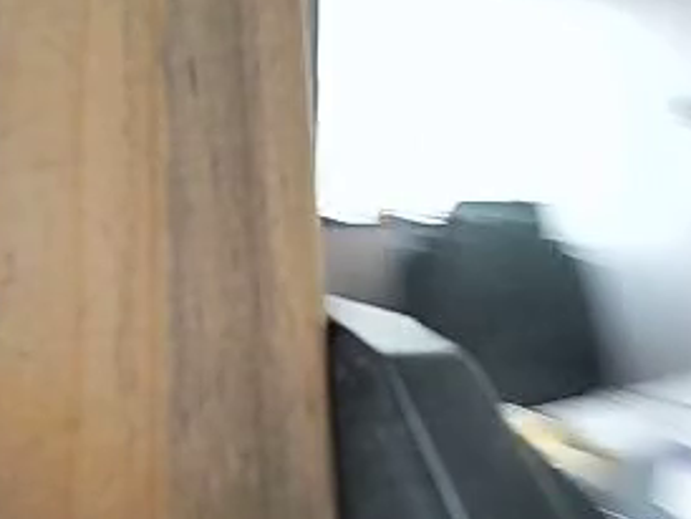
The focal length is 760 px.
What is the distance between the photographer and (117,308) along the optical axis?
2.91 inches

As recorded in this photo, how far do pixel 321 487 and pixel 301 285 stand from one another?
0.020 meters

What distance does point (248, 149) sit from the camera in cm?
8.2

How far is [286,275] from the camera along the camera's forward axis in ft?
0.264

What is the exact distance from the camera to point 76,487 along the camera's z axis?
0.068 metres

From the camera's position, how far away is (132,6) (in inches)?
3.20

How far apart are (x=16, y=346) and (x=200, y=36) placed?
1.53 inches

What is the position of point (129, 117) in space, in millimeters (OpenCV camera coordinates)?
(-23, -15, 79)

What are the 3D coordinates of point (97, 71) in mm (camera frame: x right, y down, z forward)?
(-26, -20, 79)

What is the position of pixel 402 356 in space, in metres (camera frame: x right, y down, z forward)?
(0.005, 0.009, 0.075)

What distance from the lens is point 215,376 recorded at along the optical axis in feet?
0.245

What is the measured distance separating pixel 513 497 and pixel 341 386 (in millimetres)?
22

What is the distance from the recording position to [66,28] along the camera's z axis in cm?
8.0

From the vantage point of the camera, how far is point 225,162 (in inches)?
3.18

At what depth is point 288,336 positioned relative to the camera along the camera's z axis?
0.259ft
